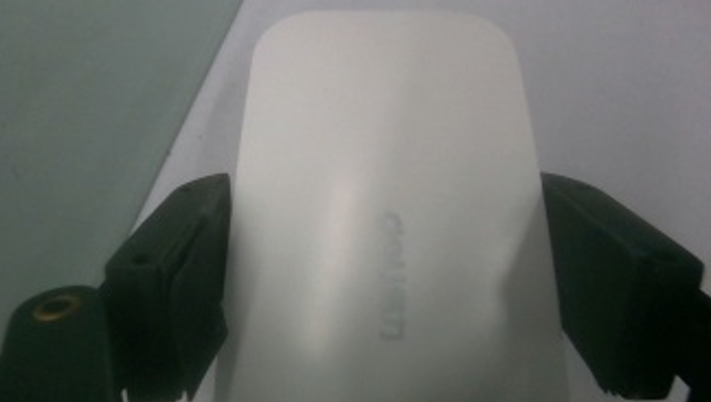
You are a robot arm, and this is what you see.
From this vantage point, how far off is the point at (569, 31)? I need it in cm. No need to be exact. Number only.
14
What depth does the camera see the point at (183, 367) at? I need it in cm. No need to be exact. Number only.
7
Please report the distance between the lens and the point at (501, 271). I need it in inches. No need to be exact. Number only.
3
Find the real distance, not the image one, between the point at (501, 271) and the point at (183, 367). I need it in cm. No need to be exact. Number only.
5
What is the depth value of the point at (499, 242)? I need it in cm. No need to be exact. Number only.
9
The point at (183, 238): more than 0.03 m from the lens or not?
Yes
